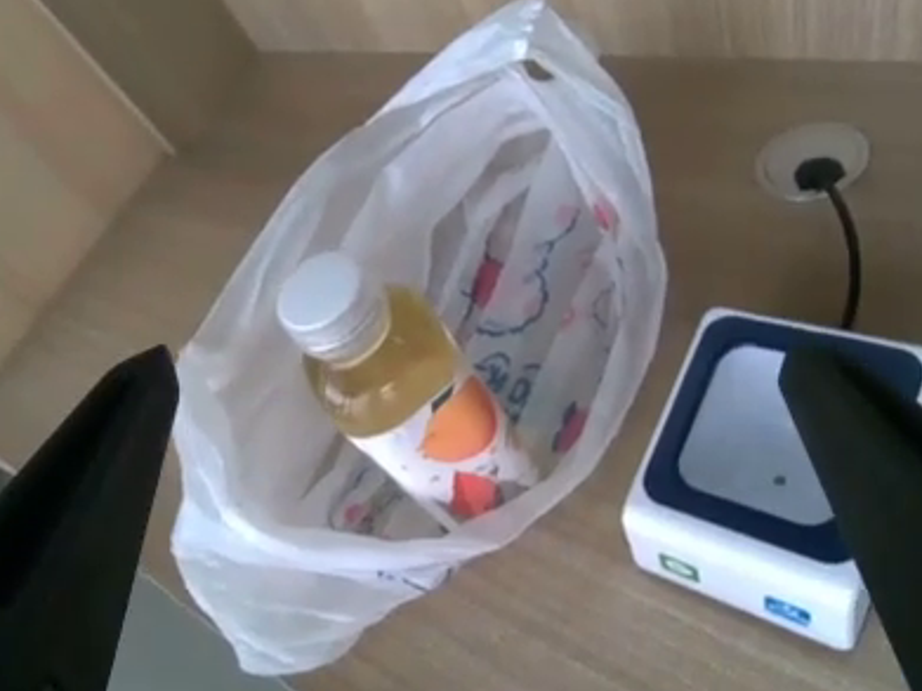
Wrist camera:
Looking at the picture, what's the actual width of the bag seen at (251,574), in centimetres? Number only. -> 32.0
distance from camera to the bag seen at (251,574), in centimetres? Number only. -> 38.6
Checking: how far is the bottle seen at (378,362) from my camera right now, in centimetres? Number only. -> 29.3
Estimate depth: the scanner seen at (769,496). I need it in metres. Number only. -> 0.299
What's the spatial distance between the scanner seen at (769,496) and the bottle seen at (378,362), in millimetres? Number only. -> 160
